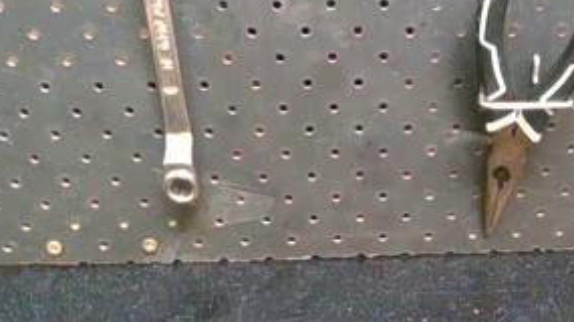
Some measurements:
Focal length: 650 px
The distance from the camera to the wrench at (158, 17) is 320mm.
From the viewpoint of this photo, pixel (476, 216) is 358mm away.
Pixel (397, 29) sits 321mm from the camera.
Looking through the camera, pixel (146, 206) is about 369mm away.
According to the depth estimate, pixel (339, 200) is 359mm from the camera.
